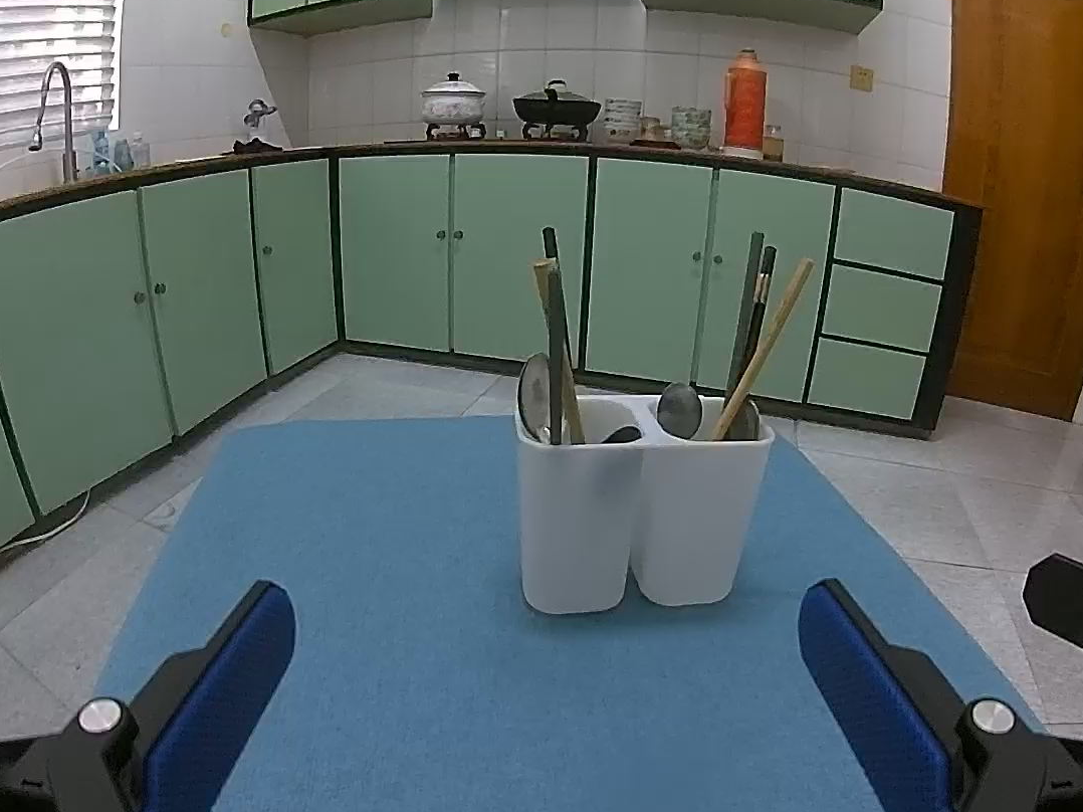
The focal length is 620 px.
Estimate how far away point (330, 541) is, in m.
0.436
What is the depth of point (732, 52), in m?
1.931
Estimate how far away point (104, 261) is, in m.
1.163
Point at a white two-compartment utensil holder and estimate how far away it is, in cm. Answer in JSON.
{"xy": [580, 491], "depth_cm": 34.2}
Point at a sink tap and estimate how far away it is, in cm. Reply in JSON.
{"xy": [66, 116], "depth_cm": 122.0}
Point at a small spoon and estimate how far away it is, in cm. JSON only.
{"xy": [680, 410], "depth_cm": 36.0}
